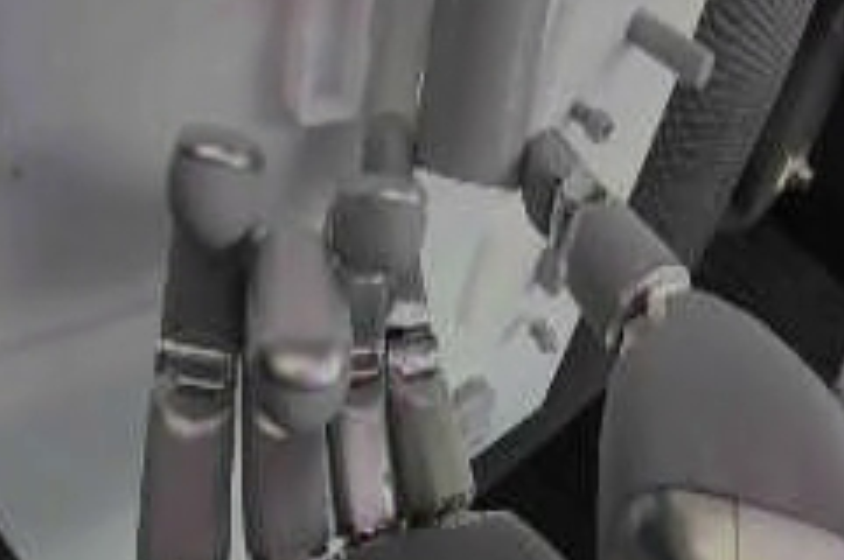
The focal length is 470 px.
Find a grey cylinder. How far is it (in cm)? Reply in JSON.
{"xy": [488, 47], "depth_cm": 11.8}
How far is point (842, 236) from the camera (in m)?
1.987
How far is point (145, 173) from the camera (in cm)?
10.2
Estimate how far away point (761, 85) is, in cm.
51.5
